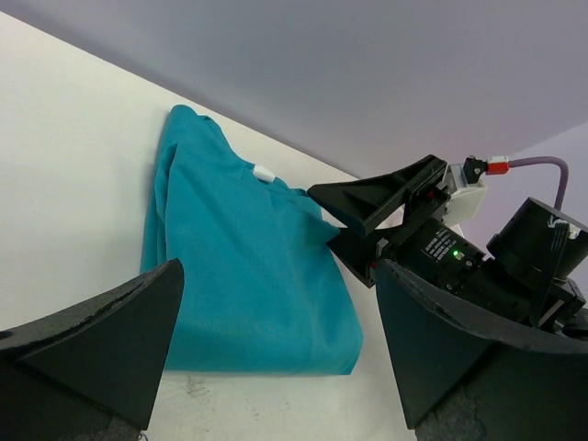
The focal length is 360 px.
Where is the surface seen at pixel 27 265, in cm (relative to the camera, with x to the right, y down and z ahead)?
(-14.1, 2.2, 19.0)

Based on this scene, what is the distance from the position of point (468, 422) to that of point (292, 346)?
0.192m

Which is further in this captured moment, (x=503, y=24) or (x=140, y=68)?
(x=503, y=24)

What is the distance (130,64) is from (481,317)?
33.3 cm

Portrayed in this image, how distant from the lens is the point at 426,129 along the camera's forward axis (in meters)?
0.550

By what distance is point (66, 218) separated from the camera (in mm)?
216

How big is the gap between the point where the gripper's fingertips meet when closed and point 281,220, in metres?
0.189

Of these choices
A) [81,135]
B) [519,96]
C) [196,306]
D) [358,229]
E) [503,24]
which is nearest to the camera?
[196,306]

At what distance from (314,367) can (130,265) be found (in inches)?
6.21

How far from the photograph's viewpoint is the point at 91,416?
0.268ft

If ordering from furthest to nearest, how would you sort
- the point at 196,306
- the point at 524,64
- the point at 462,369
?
1. the point at 524,64
2. the point at 196,306
3. the point at 462,369

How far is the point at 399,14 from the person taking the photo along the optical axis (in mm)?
328

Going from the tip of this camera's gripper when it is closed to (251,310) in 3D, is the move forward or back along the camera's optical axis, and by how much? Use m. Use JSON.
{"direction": "forward", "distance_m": 0.093}

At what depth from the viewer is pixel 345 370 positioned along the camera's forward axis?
0.333m

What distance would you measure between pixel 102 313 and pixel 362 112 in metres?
0.435

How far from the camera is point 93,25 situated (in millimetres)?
270

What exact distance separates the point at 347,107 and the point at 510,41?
19.1 centimetres

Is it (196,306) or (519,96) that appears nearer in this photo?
(196,306)

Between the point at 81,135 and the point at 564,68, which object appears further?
the point at 564,68

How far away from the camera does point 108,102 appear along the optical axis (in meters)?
0.274

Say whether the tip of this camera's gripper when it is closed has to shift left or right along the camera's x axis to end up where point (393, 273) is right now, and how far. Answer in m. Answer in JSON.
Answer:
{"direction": "right", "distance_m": 0.040}

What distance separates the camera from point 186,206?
0.252 metres

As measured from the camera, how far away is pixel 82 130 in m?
0.247

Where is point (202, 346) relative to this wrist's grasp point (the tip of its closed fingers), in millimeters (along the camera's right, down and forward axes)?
(-48, 55, 64)

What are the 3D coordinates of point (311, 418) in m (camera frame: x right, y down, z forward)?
(0.017, 0.171, 0.316)

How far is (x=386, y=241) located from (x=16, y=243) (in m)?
0.265

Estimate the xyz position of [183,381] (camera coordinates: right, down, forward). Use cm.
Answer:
(-7.1, 10.3, 23.5)
